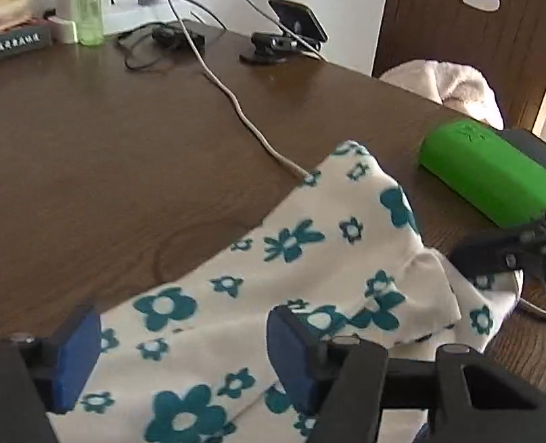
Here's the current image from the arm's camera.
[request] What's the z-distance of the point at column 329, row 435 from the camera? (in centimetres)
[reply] 7.0 cm, roughly.
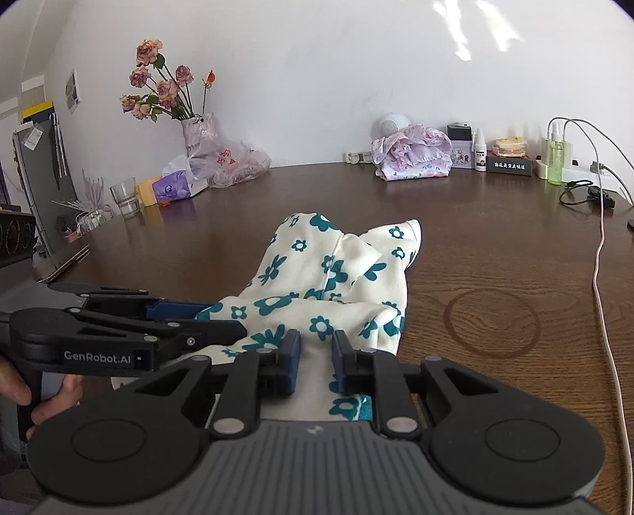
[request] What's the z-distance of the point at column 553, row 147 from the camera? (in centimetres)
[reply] 41.5 cm, roughly.
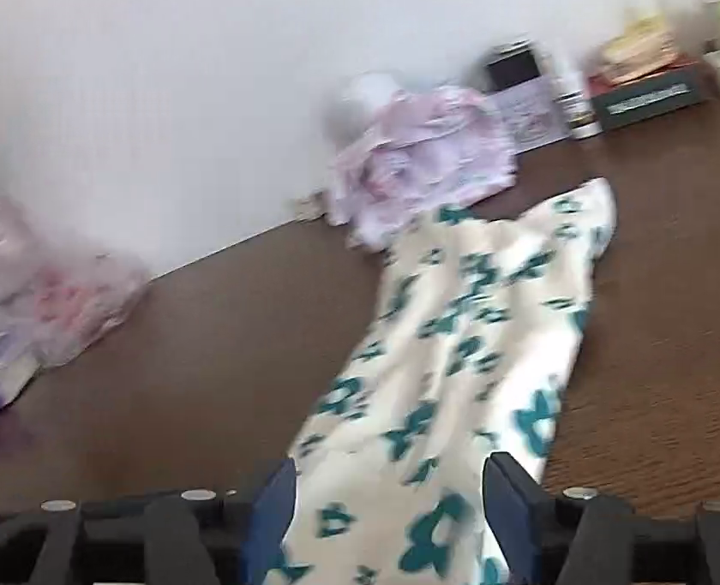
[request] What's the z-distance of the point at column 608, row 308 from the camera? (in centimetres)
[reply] 30.8 cm, roughly.
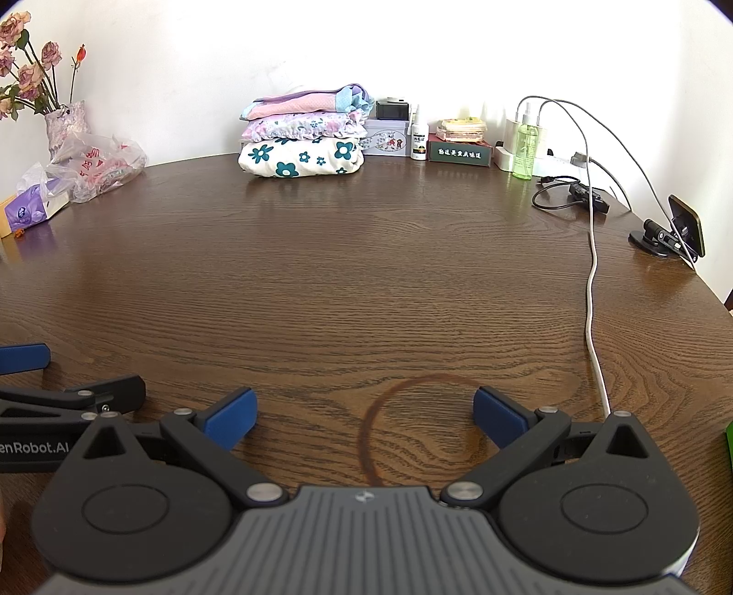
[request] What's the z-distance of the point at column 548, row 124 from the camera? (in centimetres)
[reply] 51.7 cm, roughly.
